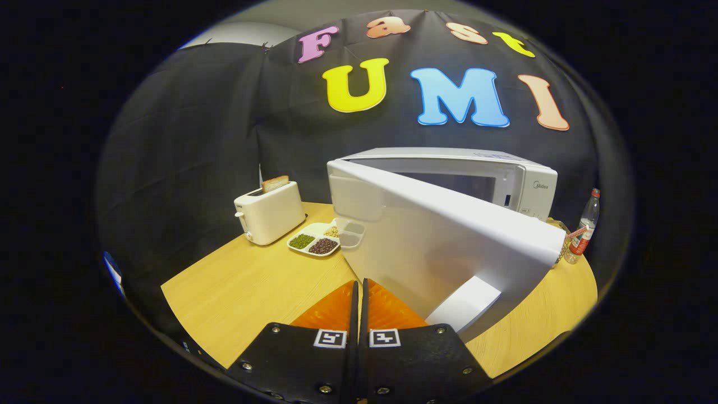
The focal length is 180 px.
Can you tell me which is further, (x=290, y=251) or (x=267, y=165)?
(x=267, y=165)

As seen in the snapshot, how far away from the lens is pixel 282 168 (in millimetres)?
845

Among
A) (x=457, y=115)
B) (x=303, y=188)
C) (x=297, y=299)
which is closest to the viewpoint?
(x=297, y=299)

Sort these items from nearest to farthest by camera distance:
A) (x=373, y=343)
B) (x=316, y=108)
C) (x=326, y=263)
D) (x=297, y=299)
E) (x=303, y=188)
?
(x=373, y=343), (x=297, y=299), (x=326, y=263), (x=316, y=108), (x=303, y=188)

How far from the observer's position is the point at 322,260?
42.3 centimetres

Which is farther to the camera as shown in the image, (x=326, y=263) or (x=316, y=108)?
(x=316, y=108)

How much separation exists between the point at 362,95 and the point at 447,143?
41.6 centimetres

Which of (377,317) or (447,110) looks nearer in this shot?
(377,317)

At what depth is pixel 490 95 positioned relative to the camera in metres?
0.41

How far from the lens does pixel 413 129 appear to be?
24.49 inches

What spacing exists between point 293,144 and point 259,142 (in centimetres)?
24.0

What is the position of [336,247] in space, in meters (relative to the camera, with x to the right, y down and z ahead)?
(-0.072, 0.113, 0.468)

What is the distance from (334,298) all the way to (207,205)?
89.6 cm

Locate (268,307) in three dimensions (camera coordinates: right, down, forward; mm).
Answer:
(-186, 217, 271)

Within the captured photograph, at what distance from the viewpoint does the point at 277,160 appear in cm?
83.5

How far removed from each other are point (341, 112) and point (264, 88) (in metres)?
0.54

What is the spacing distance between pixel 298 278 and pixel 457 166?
0.40 metres

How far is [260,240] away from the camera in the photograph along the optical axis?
478 millimetres

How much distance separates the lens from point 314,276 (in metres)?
0.37

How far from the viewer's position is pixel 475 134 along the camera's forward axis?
0.52 metres

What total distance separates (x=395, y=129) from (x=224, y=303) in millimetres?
824

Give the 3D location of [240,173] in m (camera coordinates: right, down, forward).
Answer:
(-0.638, -0.215, 0.777)

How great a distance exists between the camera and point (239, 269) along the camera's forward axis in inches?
14.77
